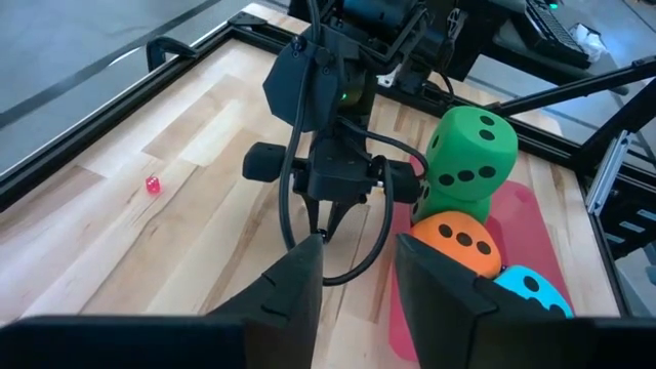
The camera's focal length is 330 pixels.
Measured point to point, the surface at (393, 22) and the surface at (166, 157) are 32.4 centimetres apart.
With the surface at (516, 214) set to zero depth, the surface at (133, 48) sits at 147.8 centimetres.
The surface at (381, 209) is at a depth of 46.1 centimetres.
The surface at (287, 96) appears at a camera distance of 26.1 centimetres.
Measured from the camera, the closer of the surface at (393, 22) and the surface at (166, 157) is the surface at (393, 22).
